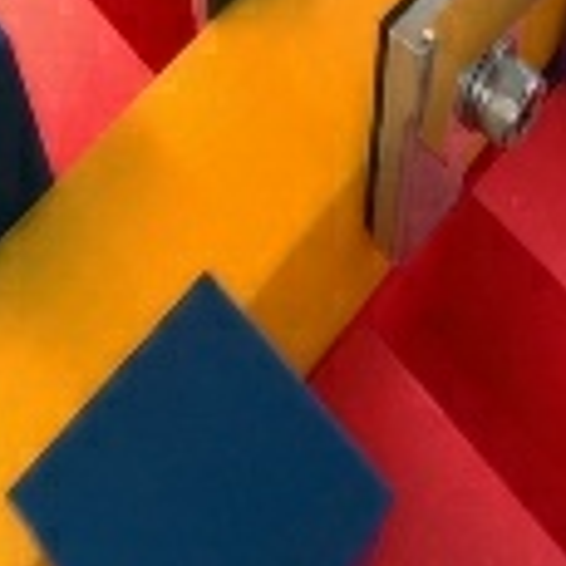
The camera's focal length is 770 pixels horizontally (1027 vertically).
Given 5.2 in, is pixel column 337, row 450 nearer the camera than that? Yes
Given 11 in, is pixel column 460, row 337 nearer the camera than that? Yes
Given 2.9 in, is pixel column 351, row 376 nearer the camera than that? No
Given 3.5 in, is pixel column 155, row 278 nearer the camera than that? No
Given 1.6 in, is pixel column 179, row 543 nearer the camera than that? No
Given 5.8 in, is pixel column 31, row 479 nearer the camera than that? Yes
